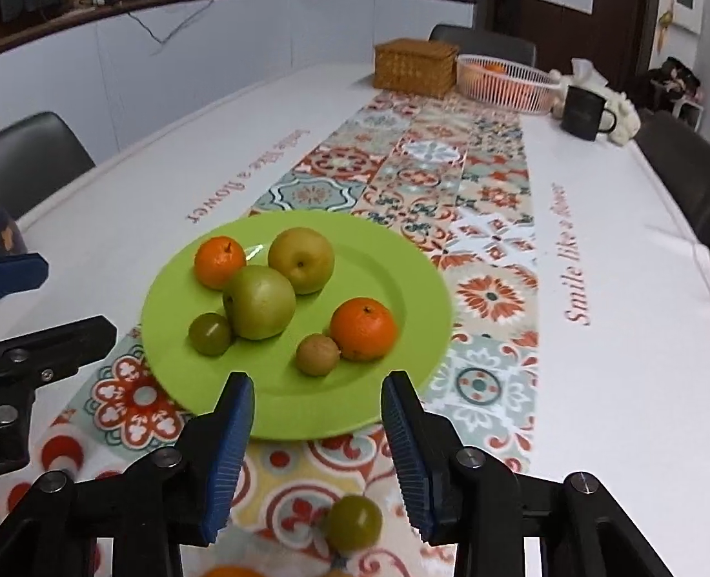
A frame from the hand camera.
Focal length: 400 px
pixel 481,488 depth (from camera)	2.8 inches
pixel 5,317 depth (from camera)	10.2 inches
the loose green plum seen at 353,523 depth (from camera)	6.4 inches
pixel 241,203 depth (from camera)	16.0 inches
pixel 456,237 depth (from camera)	14.8 inches
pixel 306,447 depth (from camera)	8.5 inches
